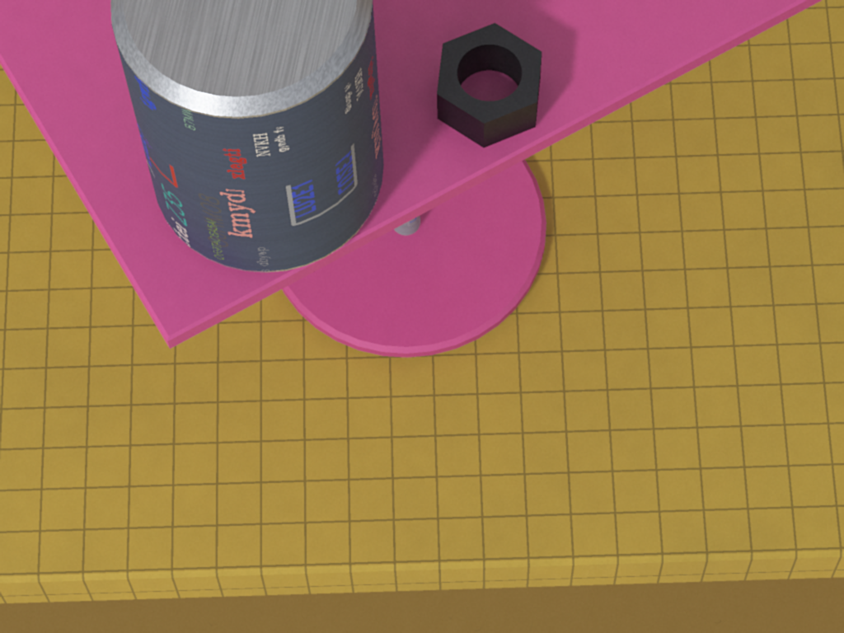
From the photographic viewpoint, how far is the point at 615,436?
96.9cm

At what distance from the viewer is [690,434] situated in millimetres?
969

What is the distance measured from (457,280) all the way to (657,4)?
206mm

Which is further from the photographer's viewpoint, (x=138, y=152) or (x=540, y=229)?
(x=540, y=229)

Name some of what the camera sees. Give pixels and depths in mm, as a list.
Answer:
- nut (489, 56): 797 mm

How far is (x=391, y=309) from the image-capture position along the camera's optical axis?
98.4cm

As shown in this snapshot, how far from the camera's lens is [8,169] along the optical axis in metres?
1.022

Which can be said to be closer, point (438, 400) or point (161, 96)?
point (161, 96)

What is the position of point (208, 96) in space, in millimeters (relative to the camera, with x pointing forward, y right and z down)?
(678, -59, -61)

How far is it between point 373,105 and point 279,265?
2.63 inches

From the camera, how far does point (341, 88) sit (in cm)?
69.1

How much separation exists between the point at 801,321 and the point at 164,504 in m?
0.264

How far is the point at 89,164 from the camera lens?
794mm

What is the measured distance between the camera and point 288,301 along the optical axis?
3.265 feet

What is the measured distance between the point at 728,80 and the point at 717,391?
14.2 centimetres

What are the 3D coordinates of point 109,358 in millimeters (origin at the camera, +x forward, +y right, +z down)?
(986, -125, 17)

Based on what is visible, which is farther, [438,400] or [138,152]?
[438,400]

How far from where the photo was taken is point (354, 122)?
71.7 cm
